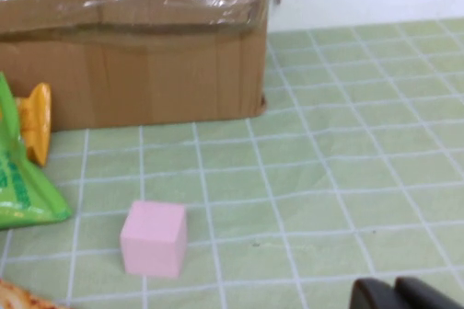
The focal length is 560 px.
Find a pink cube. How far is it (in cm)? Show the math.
Location: (154, 236)
Endpoints: (149, 275), (156, 202)
Span in pixels = sqrt((156 - 149)^2 + (275 - 202)^2) = 73 px
True span: about 4.8 cm
Depth = focal length * true span / span in pixels = 560 * 4.8 / 73 = 36.8 cm
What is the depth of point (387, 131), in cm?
50.3
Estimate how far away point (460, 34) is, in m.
0.660
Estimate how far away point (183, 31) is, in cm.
45.2
